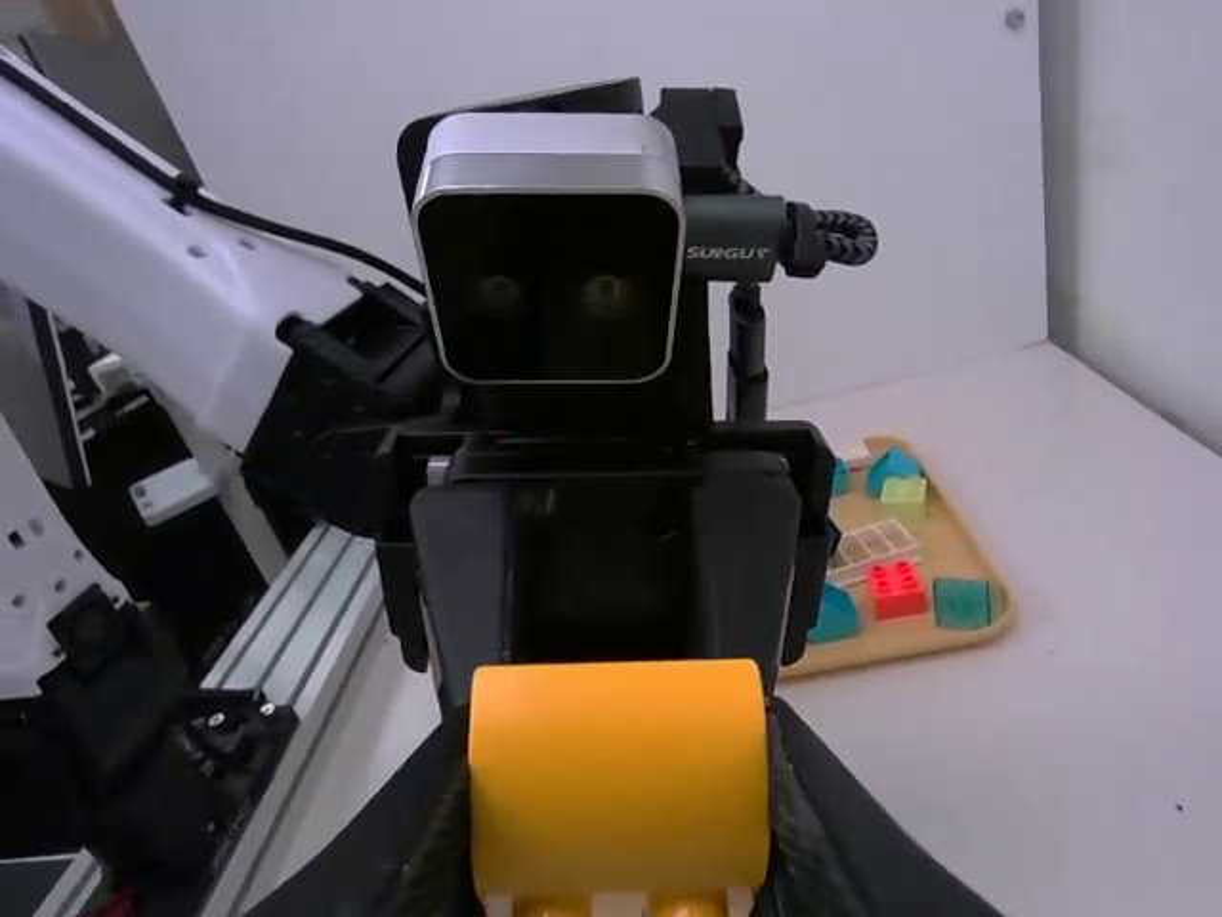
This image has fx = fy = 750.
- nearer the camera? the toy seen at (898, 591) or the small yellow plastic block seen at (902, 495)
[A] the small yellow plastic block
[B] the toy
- B
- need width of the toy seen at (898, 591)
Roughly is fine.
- 3 centimetres
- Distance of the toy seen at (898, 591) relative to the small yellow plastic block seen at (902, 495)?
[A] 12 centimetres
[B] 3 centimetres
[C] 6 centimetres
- A
